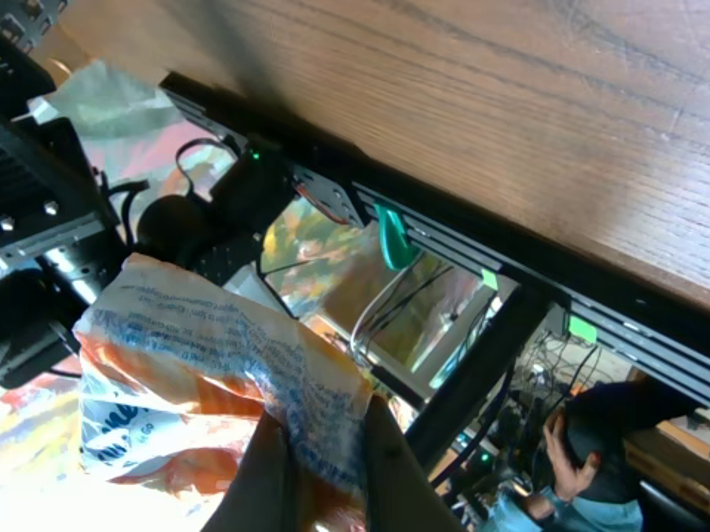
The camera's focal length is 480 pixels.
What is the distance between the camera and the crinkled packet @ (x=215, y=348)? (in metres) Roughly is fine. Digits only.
0.09

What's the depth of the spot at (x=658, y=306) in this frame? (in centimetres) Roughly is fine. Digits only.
26

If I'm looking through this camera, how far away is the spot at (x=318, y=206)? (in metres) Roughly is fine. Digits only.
0.45

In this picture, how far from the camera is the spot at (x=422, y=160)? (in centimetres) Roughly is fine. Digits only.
30

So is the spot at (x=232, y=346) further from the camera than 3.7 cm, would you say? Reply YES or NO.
YES

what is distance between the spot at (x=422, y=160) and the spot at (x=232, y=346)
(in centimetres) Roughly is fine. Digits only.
24

